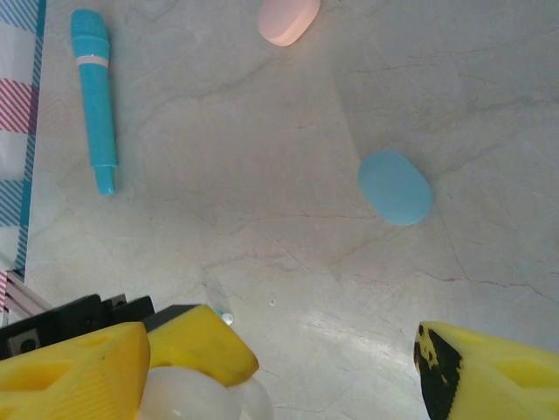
Could you tell me how long the blue oval case at 393,184 is in the real world?
approx. 0.059 metres
What gripper opening do I need for the blue oval case at 393,184?
approx. 0.040 metres
